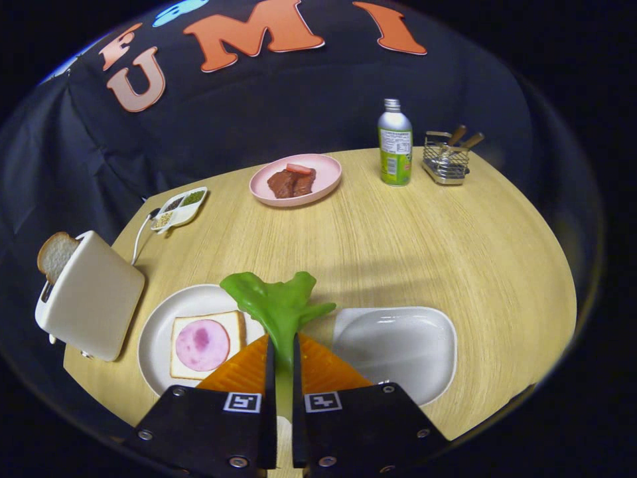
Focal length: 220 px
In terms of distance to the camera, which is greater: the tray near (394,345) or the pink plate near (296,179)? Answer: the pink plate
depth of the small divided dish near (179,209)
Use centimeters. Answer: 47.7 cm
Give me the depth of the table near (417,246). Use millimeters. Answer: 294 mm
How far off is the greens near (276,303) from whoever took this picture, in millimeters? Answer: 155 mm
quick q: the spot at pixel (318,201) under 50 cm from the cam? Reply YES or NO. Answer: YES
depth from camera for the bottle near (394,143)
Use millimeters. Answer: 323 mm
